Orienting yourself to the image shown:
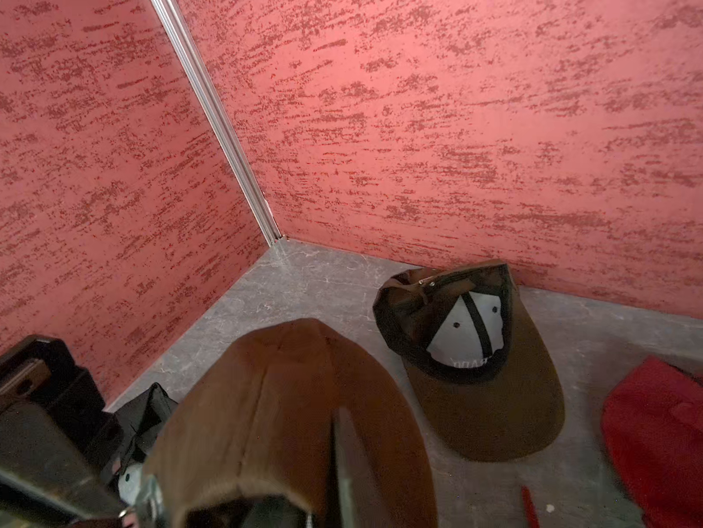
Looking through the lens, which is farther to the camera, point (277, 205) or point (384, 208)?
point (277, 205)

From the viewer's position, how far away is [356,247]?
71.8cm

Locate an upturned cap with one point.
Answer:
[493, 411]

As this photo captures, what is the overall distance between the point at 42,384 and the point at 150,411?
359mm

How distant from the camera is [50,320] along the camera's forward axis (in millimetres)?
486

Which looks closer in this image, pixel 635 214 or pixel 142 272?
pixel 635 214

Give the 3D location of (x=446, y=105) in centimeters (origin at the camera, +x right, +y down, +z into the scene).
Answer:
(12.4, -19.8, 41.0)

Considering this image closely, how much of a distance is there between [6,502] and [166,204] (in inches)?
25.73

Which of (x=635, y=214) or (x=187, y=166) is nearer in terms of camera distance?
(x=635, y=214)

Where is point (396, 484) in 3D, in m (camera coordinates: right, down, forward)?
(0.010, 0.047, 0.069)

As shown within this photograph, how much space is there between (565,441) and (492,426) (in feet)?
0.25

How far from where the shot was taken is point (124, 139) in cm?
53.2

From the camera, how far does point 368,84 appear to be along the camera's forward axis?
0.45m

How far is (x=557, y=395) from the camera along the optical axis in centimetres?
31.4

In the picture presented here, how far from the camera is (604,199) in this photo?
389 millimetres

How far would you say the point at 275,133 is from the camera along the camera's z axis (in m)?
0.62

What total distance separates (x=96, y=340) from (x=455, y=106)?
755 millimetres

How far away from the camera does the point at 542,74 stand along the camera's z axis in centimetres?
34.1
